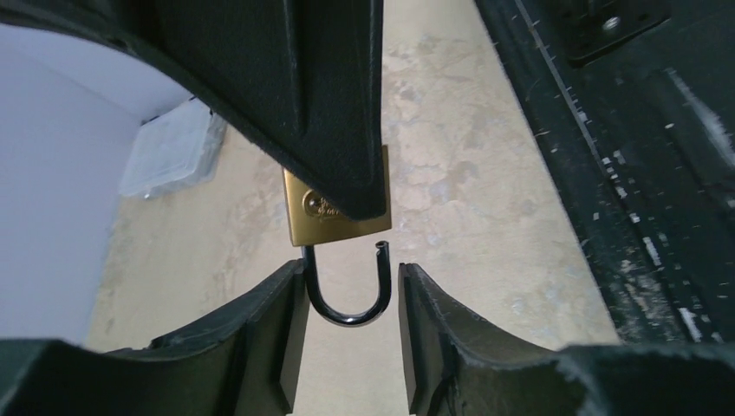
Operator: Distance from the end of the fingers to the small brass padlock at pixel <320, 225>, please.
Robot: 3.2 cm
